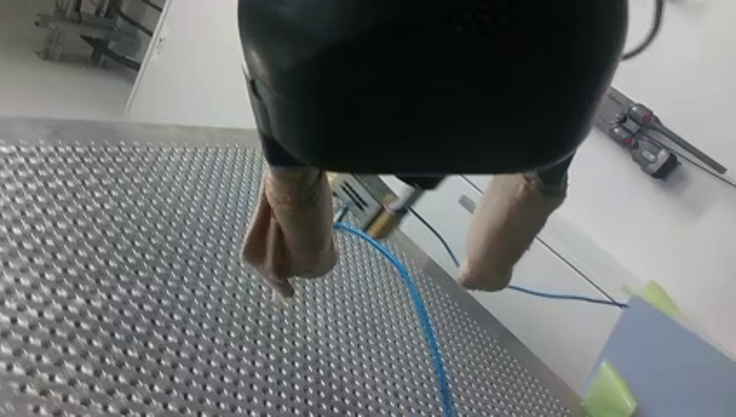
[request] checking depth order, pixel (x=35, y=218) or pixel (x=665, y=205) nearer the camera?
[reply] pixel (x=35, y=218)
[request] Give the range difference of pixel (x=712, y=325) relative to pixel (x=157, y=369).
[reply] 79.1 centimetres
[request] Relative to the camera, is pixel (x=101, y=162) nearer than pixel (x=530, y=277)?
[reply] yes
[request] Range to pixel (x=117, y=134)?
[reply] 68.5 centimetres
